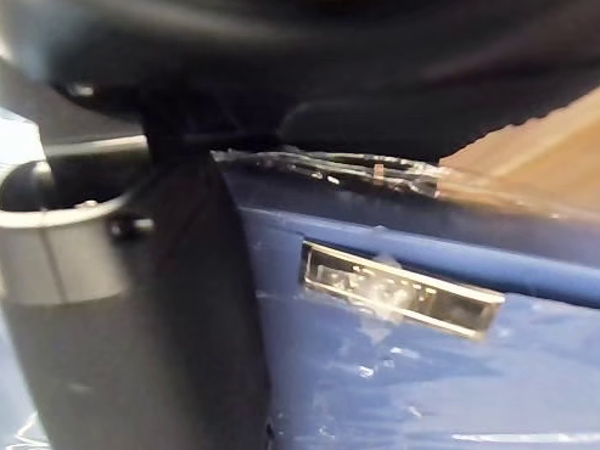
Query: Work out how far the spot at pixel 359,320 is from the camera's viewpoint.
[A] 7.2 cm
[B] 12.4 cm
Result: [A] 7.2 cm
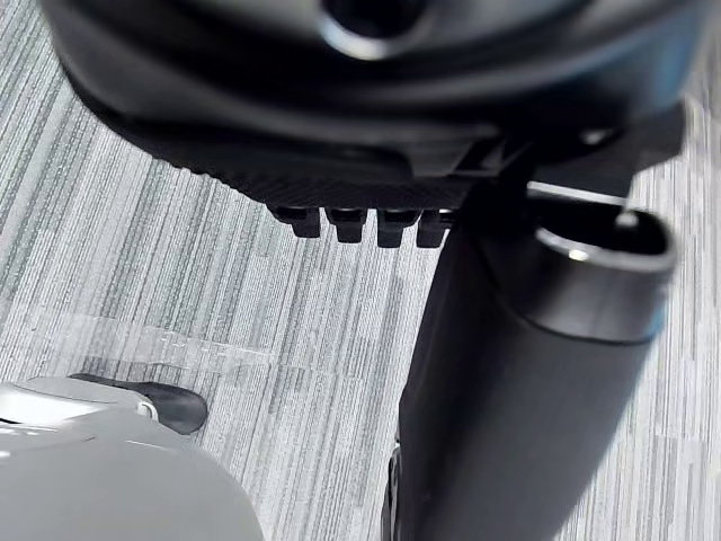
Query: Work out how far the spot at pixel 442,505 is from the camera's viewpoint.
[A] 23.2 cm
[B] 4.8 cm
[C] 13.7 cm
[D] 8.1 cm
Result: [B] 4.8 cm
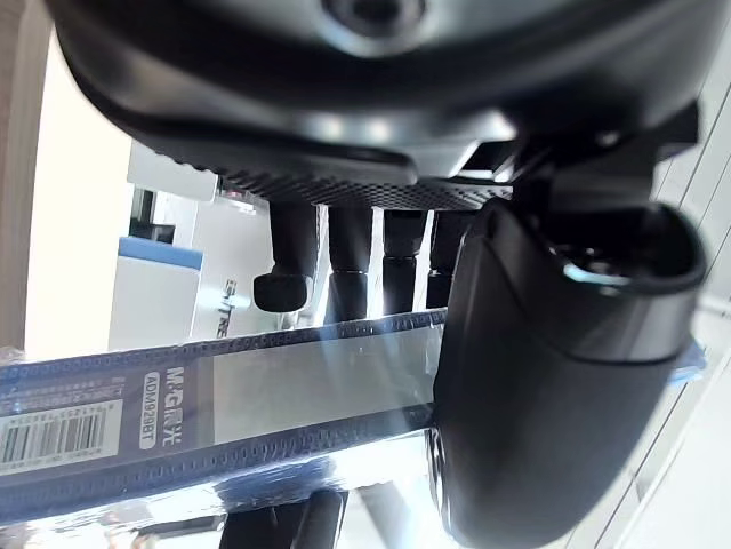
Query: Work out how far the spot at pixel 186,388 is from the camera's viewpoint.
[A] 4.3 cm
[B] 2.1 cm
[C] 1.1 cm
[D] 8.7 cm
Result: [D] 8.7 cm
